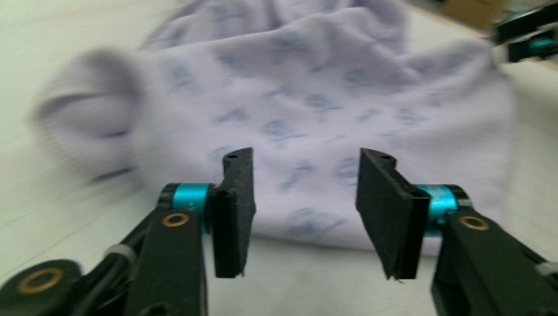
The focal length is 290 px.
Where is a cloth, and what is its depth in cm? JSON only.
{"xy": [294, 92], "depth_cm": 23.9}
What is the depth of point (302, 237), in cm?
15.7
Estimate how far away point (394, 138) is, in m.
0.229
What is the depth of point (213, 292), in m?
0.132
